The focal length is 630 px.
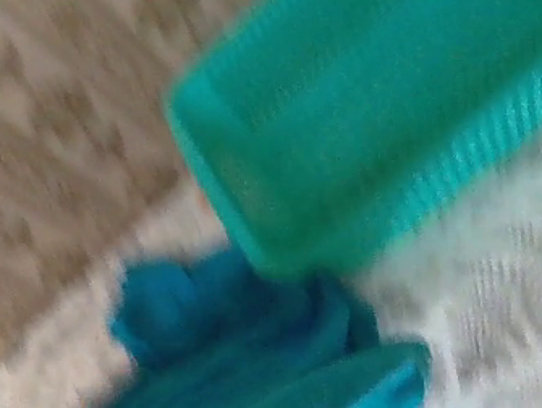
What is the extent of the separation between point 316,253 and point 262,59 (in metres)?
0.235

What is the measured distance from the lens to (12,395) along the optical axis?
67.4 centimetres

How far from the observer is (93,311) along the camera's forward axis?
670 millimetres

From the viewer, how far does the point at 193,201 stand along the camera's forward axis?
2.196 feet

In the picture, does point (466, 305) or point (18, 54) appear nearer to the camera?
point (466, 305)

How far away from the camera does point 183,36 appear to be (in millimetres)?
603

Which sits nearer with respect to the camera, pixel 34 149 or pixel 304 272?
pixel 304 272

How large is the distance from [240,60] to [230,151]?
0.275ft

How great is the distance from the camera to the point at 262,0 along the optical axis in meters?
0.580

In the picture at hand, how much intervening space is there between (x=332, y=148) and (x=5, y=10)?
308mm

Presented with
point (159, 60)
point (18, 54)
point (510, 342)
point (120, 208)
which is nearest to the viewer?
point (510, 342)

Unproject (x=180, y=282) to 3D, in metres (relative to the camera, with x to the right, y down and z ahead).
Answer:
(-0.087, 0.075, 0.593)

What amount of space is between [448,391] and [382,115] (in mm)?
251

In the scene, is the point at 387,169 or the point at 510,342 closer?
the point at 510,342

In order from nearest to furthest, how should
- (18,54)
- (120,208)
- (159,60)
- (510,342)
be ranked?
(510,342), (18,54), (159,60), (120,208)

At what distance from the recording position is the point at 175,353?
56.6cm

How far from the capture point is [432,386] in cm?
44.9

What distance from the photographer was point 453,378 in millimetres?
445

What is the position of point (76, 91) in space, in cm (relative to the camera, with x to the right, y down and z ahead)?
(-18.2, -10.6, 58.4)

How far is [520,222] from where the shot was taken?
0.478 meters

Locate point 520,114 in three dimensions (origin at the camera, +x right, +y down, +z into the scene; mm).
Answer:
(169, -61, 464)

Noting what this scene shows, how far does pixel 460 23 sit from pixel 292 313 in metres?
0.295

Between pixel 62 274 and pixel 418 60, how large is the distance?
0.436 m
